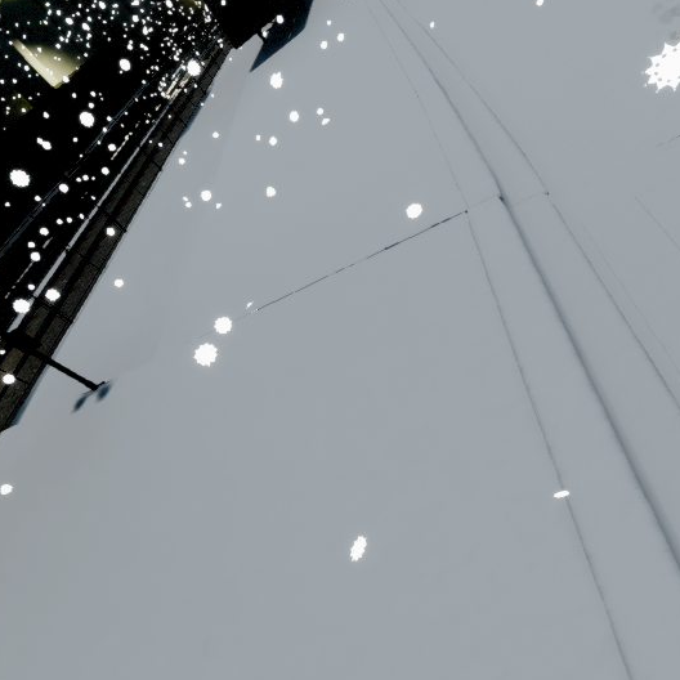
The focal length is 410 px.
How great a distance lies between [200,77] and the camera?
2420cm

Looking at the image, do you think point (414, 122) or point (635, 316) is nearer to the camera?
point (635, 316)

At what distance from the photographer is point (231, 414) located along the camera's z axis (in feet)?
15.0

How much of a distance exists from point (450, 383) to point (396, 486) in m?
0.93

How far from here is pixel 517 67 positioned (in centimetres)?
638

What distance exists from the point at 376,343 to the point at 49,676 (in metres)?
4.45

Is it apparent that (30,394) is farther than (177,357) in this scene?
Yes

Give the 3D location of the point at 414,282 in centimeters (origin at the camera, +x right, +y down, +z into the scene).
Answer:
(74, -58, 432)

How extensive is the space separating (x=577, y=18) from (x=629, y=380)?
19.9ft

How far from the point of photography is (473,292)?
3.82 meters

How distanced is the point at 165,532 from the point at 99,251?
11837mm

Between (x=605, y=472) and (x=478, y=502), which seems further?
(x=478, y=502)

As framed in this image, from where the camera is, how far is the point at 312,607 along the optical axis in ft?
9.23

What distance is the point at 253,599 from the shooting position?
10.1ft

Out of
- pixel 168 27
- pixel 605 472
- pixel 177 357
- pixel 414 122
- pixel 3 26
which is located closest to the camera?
pixel 605 472

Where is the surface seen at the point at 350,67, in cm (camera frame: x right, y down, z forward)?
(21, -632, 992)

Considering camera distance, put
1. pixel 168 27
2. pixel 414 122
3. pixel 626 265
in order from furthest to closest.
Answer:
1. pixel 168 27
2. pixel 414 122
3. pixel 626 265

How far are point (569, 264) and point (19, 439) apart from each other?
363 inches

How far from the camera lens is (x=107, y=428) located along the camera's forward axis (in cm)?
587

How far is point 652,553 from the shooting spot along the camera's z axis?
2.13 meters

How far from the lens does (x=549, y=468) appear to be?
262 centimetres

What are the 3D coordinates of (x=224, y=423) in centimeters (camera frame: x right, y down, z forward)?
(-131, 94, 453)

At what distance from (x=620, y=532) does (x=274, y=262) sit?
16.8ft
